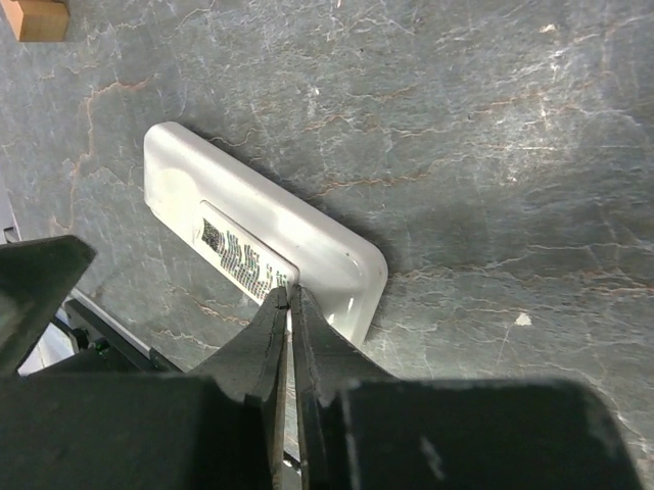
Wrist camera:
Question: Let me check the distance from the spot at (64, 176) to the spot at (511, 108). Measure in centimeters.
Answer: roughly 33.3 cm

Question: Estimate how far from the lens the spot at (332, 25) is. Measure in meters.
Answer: Approximately 0.137 m.

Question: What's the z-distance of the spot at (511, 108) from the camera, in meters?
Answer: The camera is 0.112 m from the spot at (511, 108).

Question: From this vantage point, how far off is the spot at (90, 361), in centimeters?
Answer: Approximately 32.9 cm.

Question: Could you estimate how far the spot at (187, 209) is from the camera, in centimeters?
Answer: The spot at (187, 209) sits about 18.8 cm away.

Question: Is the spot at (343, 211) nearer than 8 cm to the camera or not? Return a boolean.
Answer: False

